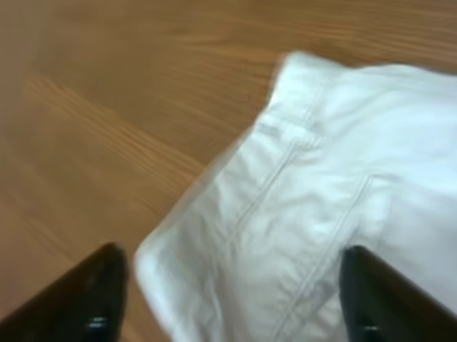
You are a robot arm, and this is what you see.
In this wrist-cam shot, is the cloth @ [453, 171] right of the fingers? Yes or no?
yes

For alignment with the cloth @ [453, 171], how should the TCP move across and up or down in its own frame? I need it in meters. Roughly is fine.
right 0.13, then down 0.05

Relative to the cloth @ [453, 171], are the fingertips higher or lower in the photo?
lower

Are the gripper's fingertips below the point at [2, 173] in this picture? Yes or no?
yes

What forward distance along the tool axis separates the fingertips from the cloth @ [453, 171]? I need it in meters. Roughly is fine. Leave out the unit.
0.13

